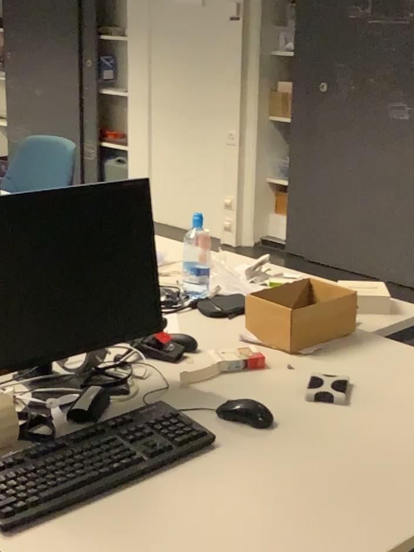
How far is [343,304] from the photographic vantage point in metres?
2.33

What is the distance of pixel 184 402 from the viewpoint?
1.93 metres

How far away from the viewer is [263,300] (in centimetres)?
232

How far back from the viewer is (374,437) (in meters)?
1.80

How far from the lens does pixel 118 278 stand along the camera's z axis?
1994 millimetres

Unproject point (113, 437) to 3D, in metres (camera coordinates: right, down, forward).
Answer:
(-0.17, 0.29, 1.70)

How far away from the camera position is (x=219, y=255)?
2759 millimetres

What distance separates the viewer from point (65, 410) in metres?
1.85

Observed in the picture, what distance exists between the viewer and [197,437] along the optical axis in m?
1.74

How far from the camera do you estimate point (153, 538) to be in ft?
4.74
